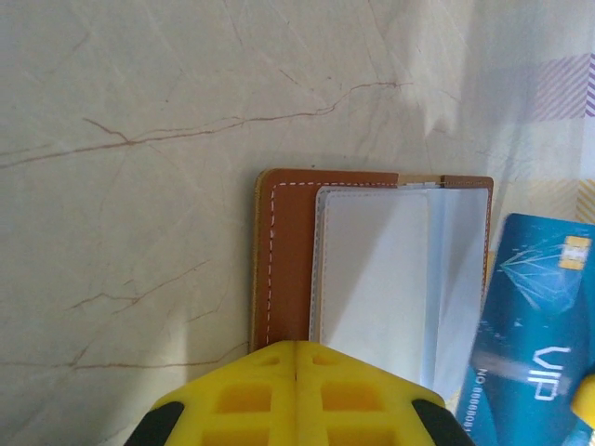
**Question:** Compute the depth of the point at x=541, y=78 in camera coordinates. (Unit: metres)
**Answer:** 0.279 m.

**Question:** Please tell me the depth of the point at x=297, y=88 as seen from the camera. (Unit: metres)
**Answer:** 0.094 m.

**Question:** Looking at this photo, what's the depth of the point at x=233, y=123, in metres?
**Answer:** 0.081 m.

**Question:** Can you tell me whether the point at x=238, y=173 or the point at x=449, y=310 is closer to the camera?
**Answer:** The point at x=238, y=173.

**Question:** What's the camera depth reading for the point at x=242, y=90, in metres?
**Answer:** 0.082 m.

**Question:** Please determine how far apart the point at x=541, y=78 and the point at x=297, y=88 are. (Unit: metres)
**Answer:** 0.278 m.

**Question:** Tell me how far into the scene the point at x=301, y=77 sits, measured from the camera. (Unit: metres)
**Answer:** 0.094 m.

